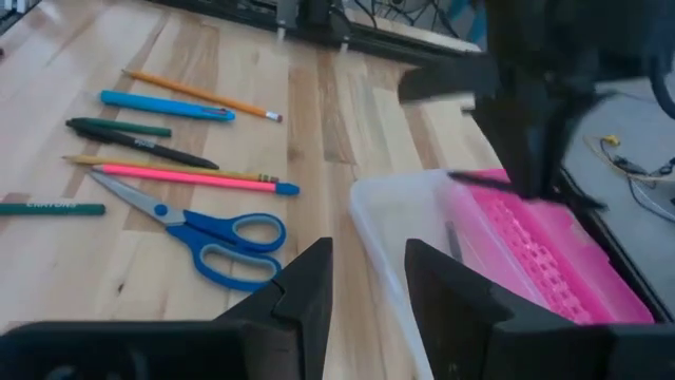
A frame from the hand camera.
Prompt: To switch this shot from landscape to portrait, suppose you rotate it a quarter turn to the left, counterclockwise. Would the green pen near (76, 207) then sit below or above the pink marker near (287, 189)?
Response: below

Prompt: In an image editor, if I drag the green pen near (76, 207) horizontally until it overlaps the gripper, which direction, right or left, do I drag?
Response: right

